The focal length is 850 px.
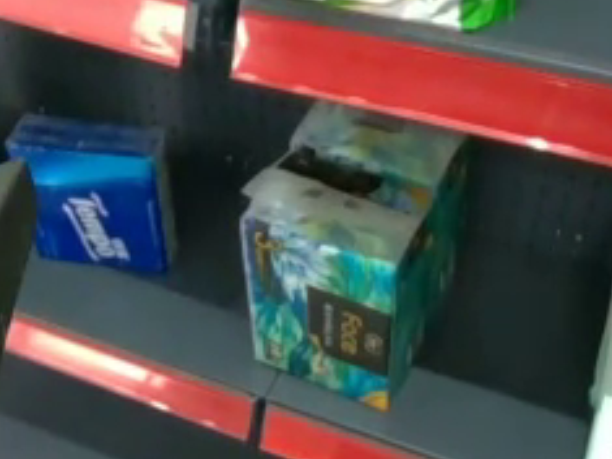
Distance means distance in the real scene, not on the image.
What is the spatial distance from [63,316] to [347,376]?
0.290m

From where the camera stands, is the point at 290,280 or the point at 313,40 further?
the point at 290,280

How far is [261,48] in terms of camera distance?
496 millimetres

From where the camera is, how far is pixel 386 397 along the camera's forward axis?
0.741 metres

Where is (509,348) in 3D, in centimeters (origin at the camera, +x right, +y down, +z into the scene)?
(19.1, 11.2, 80.6)

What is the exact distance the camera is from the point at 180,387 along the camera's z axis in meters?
0.784

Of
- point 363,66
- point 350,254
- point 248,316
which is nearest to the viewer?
point 363,66

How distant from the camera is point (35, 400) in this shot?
3.845 ft

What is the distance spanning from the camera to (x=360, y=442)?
733mm

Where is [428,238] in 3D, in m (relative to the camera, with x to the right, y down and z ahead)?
(0.099, 0.008, 0.696)

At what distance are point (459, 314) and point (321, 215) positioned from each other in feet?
0.813

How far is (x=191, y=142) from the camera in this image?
0.962 metres

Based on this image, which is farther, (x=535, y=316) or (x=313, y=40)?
(x=535, y=316)

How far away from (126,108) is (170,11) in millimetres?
486

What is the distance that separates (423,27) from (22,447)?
0.878 metres

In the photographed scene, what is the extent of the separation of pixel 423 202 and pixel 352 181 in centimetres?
5.8

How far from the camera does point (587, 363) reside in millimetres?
797

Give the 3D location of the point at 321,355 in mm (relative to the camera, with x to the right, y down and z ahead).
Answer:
(13, 110, 739)

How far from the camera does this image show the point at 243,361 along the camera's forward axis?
2.608ft

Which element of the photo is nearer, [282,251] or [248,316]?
[282,251]

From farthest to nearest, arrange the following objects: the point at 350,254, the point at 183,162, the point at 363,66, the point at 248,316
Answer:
the point at 183,162, the point at 248,316, the point at 350,254, the point at 363,66

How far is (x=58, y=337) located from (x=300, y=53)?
0.455 m

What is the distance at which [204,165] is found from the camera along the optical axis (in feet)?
3.194
